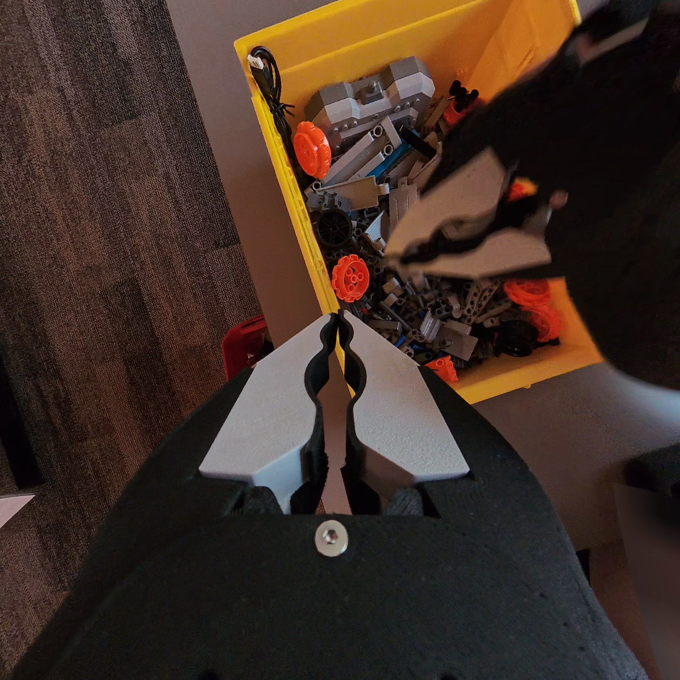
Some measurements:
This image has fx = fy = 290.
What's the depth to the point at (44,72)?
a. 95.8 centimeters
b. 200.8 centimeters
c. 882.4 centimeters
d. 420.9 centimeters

a.

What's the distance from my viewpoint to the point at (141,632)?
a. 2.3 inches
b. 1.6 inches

b.

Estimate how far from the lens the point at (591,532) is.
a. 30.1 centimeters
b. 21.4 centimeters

a.

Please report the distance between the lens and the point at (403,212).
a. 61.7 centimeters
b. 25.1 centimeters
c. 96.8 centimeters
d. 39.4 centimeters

b.

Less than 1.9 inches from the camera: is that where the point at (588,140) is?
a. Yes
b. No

b.

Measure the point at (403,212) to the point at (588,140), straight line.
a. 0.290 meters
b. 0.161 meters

b.

